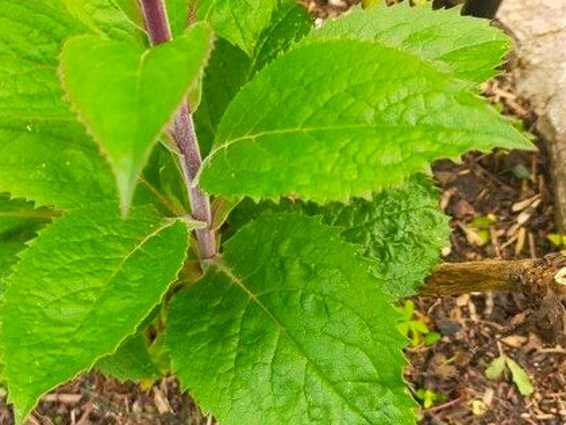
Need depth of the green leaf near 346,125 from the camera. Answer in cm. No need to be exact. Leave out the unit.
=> 54
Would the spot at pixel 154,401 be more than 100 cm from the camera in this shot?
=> No
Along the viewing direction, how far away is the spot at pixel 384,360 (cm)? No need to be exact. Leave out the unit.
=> 58
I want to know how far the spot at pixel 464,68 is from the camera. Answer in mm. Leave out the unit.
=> 607
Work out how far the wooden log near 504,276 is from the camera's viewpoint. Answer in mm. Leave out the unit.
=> 653
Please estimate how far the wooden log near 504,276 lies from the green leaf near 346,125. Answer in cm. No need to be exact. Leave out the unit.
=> 17
